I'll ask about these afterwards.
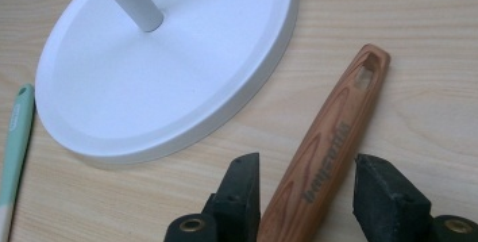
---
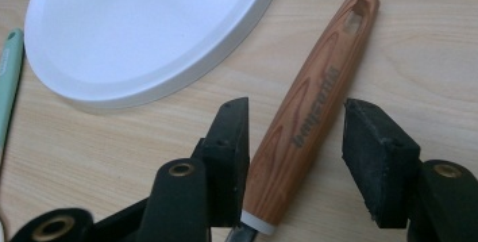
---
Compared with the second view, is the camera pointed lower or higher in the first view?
Higher
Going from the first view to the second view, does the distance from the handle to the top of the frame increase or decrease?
Decrease
